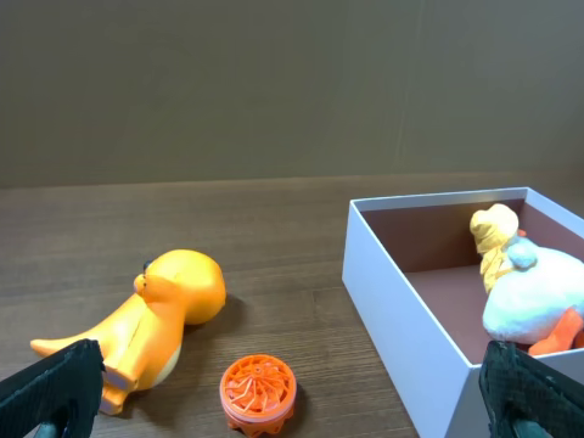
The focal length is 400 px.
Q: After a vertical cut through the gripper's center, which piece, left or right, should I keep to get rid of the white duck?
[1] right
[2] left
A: 2
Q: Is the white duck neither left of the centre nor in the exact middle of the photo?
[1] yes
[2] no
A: 1
